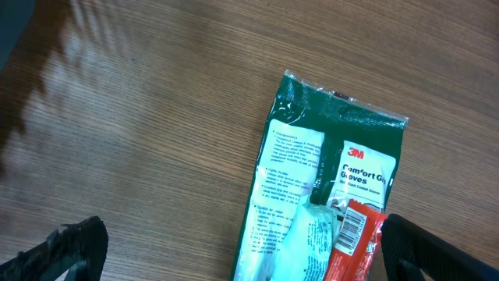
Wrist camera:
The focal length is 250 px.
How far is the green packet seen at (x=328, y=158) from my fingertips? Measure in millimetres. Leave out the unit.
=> 152
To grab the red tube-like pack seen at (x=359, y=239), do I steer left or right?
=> right
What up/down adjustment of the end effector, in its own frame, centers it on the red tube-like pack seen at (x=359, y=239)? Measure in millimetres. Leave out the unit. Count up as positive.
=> -75
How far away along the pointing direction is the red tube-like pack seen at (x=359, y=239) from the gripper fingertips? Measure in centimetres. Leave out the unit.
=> 6.5
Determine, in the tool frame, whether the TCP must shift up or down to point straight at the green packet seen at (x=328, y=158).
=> down
